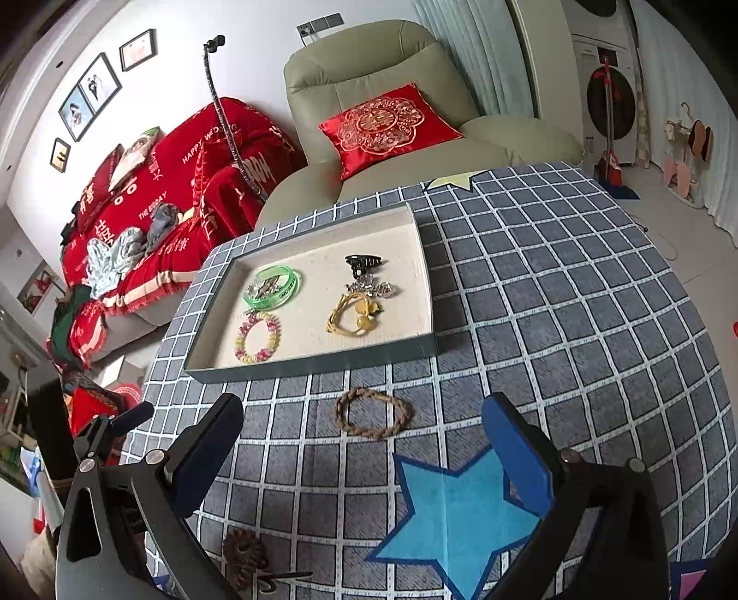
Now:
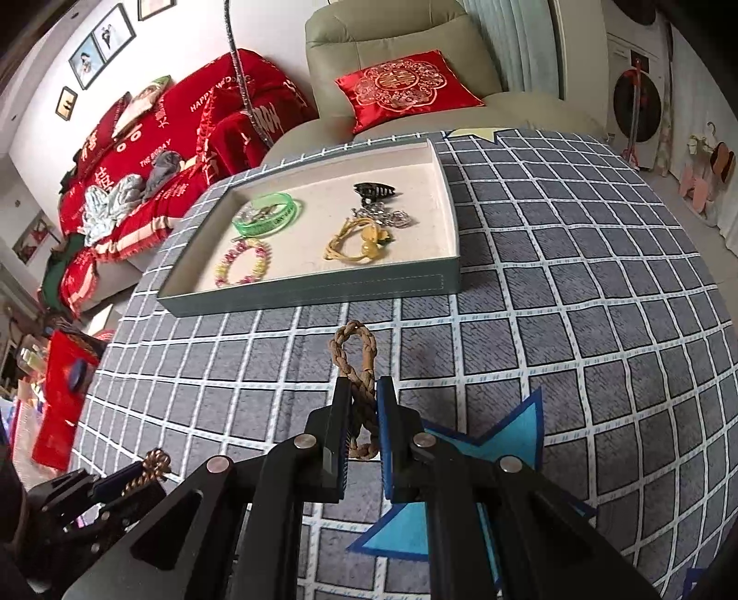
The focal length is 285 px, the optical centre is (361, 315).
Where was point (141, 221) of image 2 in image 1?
[146, 275]
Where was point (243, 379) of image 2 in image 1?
[271, 437]
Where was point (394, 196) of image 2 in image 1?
[381, 265]
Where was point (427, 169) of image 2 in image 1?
[409, 232]
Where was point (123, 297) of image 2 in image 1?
[134, 348]
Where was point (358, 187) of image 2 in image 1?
[348, 259]
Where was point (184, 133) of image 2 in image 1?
[179, 185]
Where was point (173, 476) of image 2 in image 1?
[218, 518]
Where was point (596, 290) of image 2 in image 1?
[559, 335]
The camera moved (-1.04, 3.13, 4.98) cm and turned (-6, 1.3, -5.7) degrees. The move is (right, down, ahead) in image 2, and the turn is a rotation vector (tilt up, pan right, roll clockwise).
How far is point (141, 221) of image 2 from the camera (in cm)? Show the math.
Same point in image 1: (146, 275)
Lens distortion: too large to triangulate
Estimated depth ≈ 98.0 cm
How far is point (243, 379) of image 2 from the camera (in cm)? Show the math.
Same point in image 1: (271, 437)
Lens distortion: too large to triangulate
Estimated depth ≈ 19.9 cm
